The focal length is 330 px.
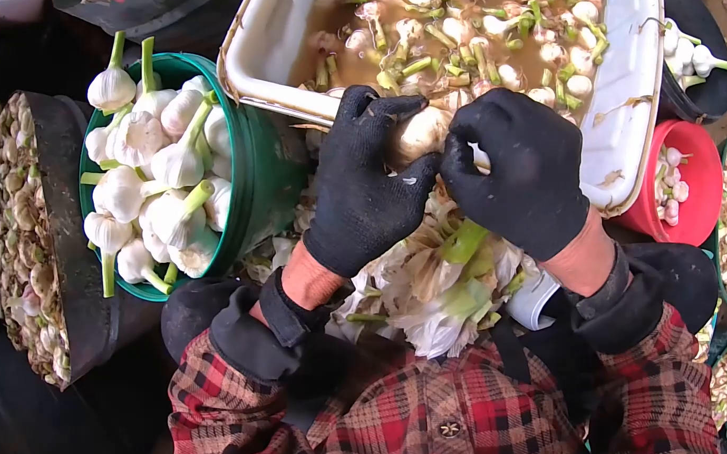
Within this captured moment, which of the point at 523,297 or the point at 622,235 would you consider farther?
the point at 622,235

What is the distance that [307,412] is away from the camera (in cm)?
33.3

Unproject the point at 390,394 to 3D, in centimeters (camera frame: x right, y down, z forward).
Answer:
(1.9, 14.8, 25.8)

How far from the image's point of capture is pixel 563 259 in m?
0.188

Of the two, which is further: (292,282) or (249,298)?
(249,298)

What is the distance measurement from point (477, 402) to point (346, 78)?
1.370 feet

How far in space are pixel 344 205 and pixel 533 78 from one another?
1.216 ft

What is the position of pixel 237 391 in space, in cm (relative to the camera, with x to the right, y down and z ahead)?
(-10.4, 12.9, 22.1)

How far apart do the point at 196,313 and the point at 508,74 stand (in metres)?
0.477

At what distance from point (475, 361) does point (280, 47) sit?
1.531 ft

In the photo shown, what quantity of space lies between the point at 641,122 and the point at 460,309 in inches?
12.23

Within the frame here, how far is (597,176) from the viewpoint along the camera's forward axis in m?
0.323

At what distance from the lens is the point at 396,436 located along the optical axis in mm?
221

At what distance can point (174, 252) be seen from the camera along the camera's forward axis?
33.8 centimetres

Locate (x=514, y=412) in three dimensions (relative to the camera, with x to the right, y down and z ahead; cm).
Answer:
(11.0, 14.7, 20.1)

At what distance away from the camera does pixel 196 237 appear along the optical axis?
323 mm

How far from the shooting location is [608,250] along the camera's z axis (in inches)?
7.43

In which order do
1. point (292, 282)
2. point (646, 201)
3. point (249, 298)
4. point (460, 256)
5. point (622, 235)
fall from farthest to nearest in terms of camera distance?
point (622, 235) → point (646, 201) → point (460, 256) → point (249, 298) → point (292, 282)

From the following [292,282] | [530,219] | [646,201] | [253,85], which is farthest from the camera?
[646,201]

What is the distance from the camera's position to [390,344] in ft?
1.307

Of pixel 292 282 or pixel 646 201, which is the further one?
pixel 646 201

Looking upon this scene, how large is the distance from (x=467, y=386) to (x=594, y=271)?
138 millimetres

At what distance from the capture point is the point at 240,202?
12.77 inches
